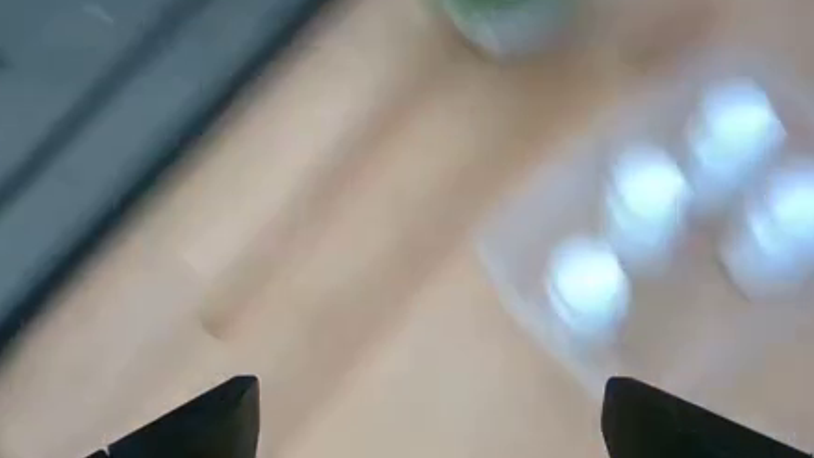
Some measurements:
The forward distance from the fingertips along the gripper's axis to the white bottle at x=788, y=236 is 8.2 in.
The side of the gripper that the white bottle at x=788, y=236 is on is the right.
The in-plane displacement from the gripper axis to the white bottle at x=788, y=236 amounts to 8.5 in right and 0.9 in down.
